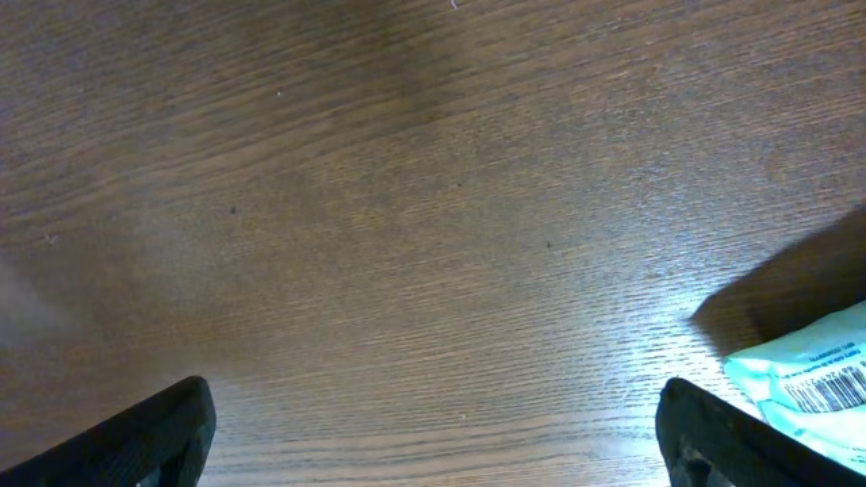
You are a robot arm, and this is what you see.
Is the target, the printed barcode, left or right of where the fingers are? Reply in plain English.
Right, judging by the image.
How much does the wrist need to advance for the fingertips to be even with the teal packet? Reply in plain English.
52 millimetres or so.
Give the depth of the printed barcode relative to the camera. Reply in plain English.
The depth is 152 millimetres.
